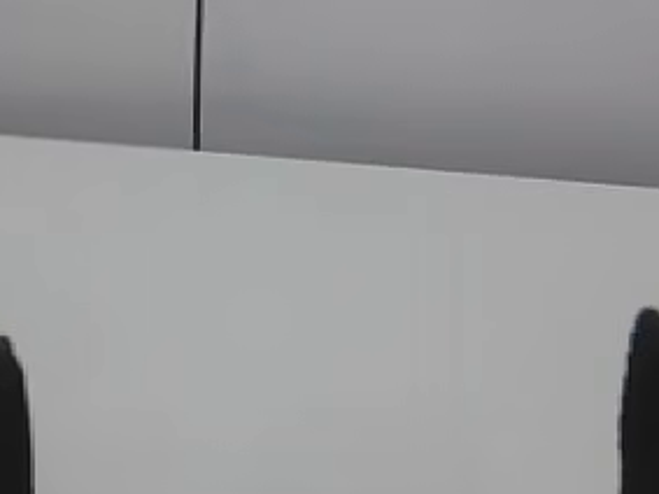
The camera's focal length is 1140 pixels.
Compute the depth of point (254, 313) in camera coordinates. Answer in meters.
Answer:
The estimated depth of point (254, 313) from the camera is 0.539 m.
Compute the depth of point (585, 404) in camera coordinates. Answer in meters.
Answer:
The estimated depth of point (585, 404) from the camera is 0.506 m.
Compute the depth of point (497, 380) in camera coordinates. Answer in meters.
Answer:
The estimated depth of point (497, 380) from the camera is 0.513 m.
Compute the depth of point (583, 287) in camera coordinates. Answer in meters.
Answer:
The estimated depth of point (583, 287) from the camera is 0.583 m.
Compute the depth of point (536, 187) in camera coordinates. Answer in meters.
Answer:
The estimated depth of point (536, 187) from the camera is 0.670 m.
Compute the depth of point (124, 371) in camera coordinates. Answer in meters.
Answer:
The estimated depth of point (124, 371) from the camera is 0.496 m.
